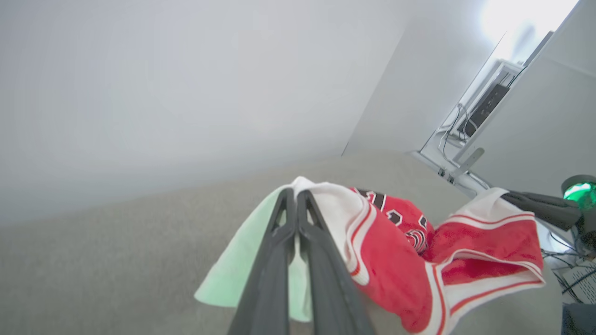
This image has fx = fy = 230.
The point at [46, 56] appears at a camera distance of 251 mm.
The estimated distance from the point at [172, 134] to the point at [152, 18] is 180 mm.
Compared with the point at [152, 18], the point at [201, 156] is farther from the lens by 173 mm.
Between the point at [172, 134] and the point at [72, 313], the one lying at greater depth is the point at [172, 134].
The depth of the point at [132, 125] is 354 mm.
